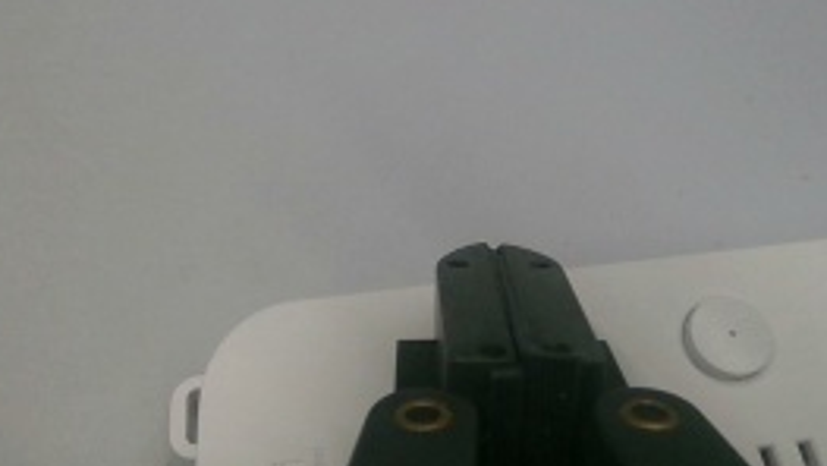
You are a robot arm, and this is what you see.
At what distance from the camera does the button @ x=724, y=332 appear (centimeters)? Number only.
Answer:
11.4
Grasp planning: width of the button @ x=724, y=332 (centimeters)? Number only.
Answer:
1.5
